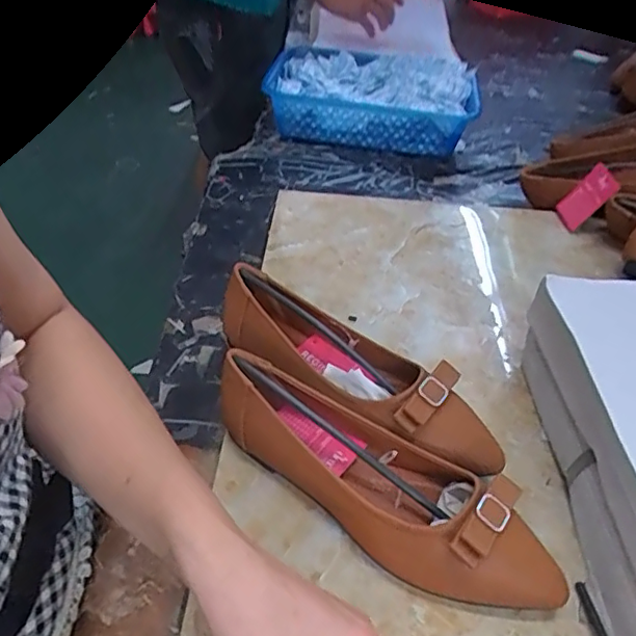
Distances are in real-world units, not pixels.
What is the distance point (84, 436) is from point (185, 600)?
4.82 inches

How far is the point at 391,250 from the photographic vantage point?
0.676 metres

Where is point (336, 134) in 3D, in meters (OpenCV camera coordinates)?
(0.027, -0.269, 0.871)

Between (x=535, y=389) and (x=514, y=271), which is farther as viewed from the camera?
(x=514, y=271)

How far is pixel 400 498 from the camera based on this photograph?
0.417 metres

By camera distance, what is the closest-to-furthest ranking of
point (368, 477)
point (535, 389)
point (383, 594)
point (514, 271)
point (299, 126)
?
point (383, 594) < point (368, 477) < point (535, 389) < point (514, 271) < point (299, 126)

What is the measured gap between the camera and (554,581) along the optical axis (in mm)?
372

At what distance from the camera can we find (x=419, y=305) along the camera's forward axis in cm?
60.8

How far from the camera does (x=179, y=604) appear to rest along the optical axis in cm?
37.9

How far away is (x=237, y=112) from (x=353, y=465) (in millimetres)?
915

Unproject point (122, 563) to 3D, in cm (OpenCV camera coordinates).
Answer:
(-13.2, 16.6, 40.1)

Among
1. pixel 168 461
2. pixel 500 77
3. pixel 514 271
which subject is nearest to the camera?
pixel 168 461

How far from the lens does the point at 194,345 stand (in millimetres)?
564

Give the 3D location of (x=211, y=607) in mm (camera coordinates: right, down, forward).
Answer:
(-51, 139, 285)

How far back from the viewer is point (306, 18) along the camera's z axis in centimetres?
126.3

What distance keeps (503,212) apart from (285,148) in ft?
1.084

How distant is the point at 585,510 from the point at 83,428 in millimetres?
350

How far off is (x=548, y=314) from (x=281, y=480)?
0.247 m

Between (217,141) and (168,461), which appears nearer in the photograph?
(168,461)

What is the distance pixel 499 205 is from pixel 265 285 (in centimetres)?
43.5

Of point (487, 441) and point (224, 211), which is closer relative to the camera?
point (487, 441)

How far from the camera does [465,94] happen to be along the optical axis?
839 mm

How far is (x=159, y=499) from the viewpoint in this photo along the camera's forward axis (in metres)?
0.322
